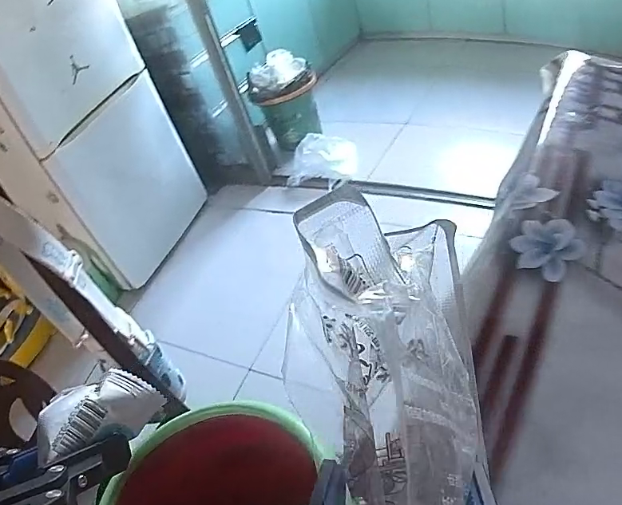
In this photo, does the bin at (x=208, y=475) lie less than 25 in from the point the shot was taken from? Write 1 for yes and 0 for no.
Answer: 1
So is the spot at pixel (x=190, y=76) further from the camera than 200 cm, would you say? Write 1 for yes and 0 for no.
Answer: 0
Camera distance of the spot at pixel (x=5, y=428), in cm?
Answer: 46.0 cm
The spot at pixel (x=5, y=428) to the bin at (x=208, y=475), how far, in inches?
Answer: 10.0 in
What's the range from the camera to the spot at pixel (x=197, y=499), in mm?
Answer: 461 mm
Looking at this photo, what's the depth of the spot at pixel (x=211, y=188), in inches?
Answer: 77.4 in
